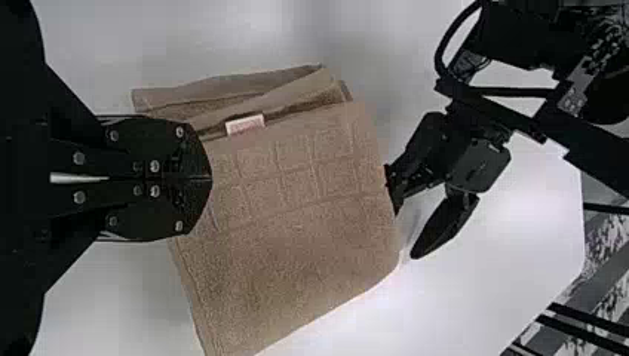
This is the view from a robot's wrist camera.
- How far is the spot at (252, 48) from where the picture was taken in mm? Leave out the unit.
= 268
- Distance of the spot at (444, 319) from the lens in mm? Leave out the unit.
= 423
- Length of the straight line joining the spot at (444, 319) and the spot at (362, 42) in mm? Leave out the unit.
= 360
- How far from the camera would you say the spot at (465, 255) is in mm? Leave out the unit.
= 438
- Looking at this photo, what's the depth of the spot at (362, 42) in mm? Leave out the unit.
= 328
- How far away does the spot at (524, 177) sit from the point where this was shot in mm? Leave out the unit.
= 508
- Range to the spot at (423, 169) in mm? Leave out the unit.
= 280
